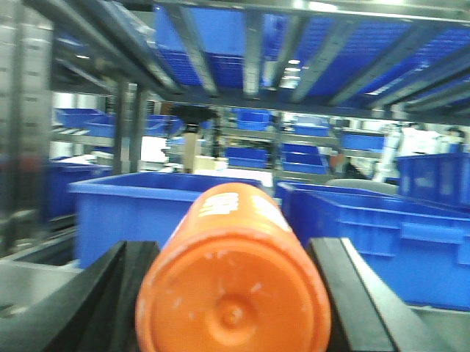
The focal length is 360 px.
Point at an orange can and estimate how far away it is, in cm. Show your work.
Location: (233, 294)
Opposite edges: (150, 267), (316, 267)
Span in pixels = 316 - 150 = 166 px
True span ≈ 3.9 cm
Depth = focal length * true span / span in pixels = 360 * 3.9 / 166 = 8.5 cm
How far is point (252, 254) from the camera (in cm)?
8.4
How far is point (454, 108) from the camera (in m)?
1.200
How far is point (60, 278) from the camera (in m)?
0.618
